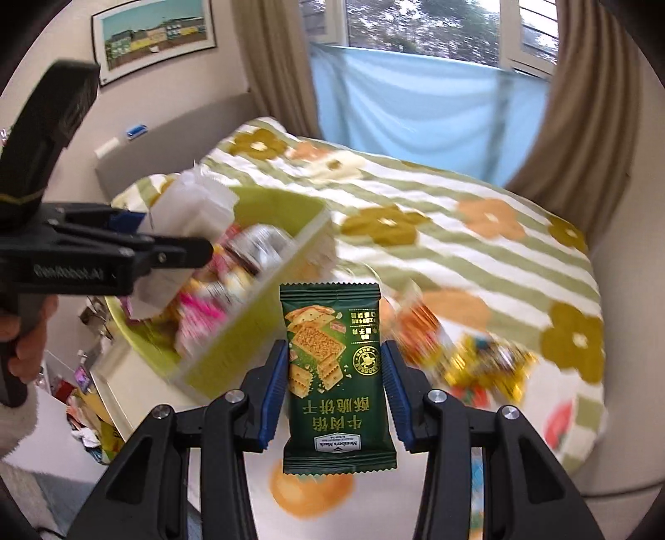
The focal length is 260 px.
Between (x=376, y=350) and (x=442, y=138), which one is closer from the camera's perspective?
(x=376, y=350)

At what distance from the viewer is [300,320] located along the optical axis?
0.126 metres

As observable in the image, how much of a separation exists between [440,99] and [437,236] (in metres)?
0.961

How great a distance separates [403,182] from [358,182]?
20.1 cm

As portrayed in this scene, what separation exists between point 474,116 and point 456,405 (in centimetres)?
155.4

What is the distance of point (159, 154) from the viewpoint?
1000 mm

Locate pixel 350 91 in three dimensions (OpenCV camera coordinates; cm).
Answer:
(11.0, -121.6, 127.9)

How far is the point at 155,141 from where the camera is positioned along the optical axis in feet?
3.138

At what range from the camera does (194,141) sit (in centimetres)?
114.9

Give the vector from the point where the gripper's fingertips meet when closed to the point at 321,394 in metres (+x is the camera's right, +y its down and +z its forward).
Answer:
(-0.006, 0.016, -0.017)

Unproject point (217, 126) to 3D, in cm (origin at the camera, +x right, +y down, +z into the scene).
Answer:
(-70.9, -96.2, 123.5)

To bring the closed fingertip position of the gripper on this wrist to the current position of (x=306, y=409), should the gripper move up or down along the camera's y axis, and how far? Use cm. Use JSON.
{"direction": "down", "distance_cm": 2.3}

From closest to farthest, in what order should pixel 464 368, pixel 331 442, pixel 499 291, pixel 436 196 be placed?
pixel 331 442 → pixel 464 368 → pixel 499 291 → pixel 436 196

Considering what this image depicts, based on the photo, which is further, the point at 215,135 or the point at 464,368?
the point at 215,135

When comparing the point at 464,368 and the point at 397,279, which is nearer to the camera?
the point at 464,368

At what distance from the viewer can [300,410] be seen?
109mm

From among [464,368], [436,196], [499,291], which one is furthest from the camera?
[436,196]

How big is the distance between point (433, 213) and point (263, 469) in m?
0.911

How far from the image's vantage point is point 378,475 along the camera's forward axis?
0.761 feet

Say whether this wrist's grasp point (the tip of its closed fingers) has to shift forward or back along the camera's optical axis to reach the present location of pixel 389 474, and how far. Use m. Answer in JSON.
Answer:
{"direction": "forward", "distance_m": 0.102}

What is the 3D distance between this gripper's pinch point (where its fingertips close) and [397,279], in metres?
0.556

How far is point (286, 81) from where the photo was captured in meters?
1.219

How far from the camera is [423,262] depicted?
699 mm

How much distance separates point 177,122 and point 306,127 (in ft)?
2.801

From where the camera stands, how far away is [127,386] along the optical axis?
0.304 m

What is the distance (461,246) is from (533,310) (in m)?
0.314

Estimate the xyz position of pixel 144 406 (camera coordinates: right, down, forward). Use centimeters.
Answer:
(-30.0, 19.6, 28.6)
